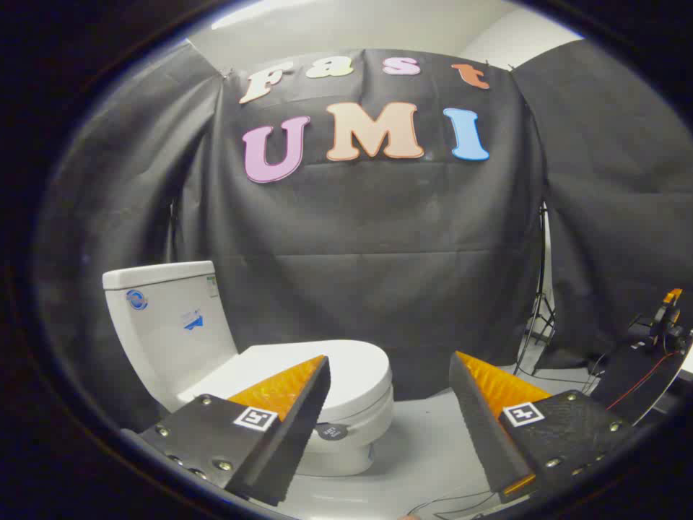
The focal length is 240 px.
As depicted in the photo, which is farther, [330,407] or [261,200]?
[261,200]

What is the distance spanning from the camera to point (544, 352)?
84.7 cm

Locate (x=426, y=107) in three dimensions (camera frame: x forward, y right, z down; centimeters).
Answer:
(90.2, 34.5, -88.2)

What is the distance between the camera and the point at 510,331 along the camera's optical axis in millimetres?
890

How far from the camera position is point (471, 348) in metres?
0.881

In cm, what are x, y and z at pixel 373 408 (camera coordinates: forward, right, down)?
(34.0, 3.4, 30.0)

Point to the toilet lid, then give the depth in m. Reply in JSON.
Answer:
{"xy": [350, 365], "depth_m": 0.455}

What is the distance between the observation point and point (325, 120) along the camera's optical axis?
3.082 ft

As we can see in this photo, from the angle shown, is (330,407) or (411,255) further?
(411,255)

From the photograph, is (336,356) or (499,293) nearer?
(336,356)

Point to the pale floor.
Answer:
(429, 447)

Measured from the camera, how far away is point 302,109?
947mm

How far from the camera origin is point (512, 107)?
2.643 ft

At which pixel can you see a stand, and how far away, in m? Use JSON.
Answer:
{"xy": [541, 318], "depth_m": 0.929}

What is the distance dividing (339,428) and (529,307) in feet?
3.654

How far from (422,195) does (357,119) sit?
1.726 ft

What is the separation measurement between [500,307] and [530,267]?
273 mm

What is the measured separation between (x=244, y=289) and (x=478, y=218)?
1049 millimetres

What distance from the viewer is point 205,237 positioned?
981 mm

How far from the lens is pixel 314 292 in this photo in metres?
0.924
